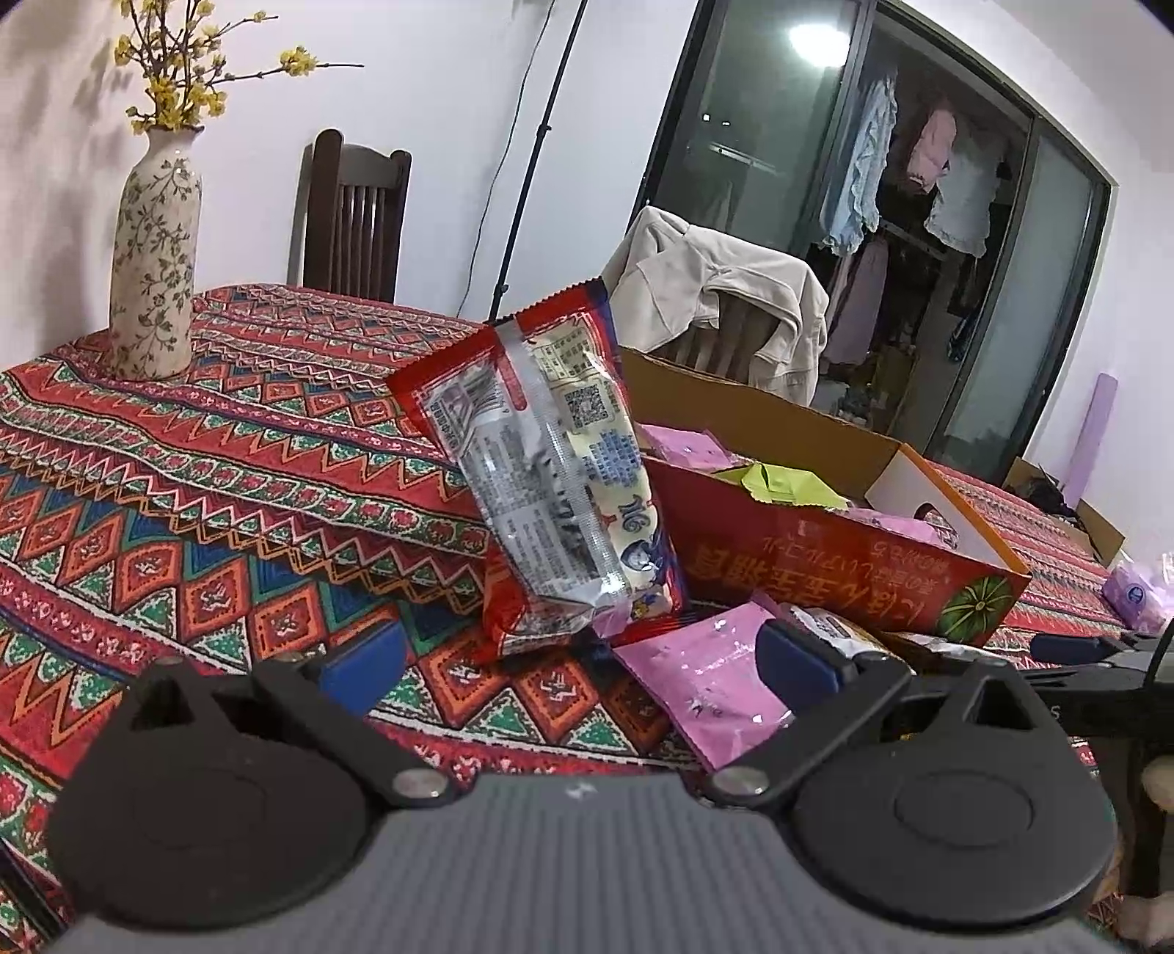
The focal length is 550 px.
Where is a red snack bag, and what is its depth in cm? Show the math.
Pixel: (523, 402)
Edges: (492, 327), (609, 637)
Span in the image = √((609 - 492)² + (637 - 327)²) = 331 px
Physical span ≈ 13.7 cm
Distance = focal length × physical span / span in the image = 550 × 13.7 / 331 = 22.8 cm
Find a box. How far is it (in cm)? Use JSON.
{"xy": [735, 544], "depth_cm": 26.5}
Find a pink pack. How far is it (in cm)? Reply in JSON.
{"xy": [698, 671], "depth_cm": 20.9}
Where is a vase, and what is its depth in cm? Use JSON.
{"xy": [152, 273], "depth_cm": 28.1}
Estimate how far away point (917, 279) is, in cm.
324.7
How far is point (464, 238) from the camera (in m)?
1.532
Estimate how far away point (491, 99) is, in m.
1.295
